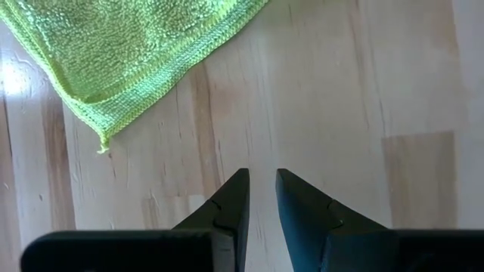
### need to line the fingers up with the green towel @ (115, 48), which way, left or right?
left

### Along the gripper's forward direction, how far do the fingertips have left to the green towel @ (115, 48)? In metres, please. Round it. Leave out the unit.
0.05

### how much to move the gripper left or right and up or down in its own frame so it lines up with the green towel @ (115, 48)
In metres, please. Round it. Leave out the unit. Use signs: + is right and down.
-0.08, -0.06

